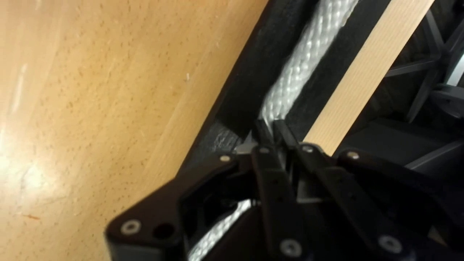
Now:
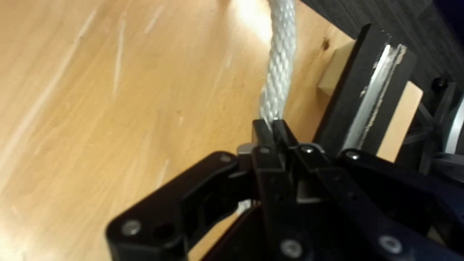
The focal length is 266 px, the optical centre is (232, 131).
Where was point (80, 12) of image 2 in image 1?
out of view
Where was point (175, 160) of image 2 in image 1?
[57, 61]
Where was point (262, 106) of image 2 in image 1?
moved
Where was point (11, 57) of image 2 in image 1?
out of view
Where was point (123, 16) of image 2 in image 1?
out of view
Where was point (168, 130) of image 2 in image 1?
[38, 14]
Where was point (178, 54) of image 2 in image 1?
out of view
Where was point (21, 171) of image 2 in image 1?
out of view
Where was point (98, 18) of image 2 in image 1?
out of view
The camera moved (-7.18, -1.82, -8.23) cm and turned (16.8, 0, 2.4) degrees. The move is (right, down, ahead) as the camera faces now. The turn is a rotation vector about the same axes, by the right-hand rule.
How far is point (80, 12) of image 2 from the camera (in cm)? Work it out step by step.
Same point in image 1: out of view, so can't triangulate
Depth by eye ~ 26.4 cm
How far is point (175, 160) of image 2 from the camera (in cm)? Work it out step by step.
Same point in image 1: (57, 61)
Lens distortion: small
Without the rotation = (57, 61) rotated by (-16.8, 0, -2.4) degrees = (61, 148)
Disparity in x = 61 - 175 = -114 px
Pixels from centre = 61 - 232 = -171 px
Depth = (focal length * move right - pixels from centre * move ahead) / disparity = (266 * (-7.18) - (-171) * (-8.23)) / (-114) = (-1909.88 - 1407.33) / (-114) = -3317.21 / (-114) = 29.1 cm
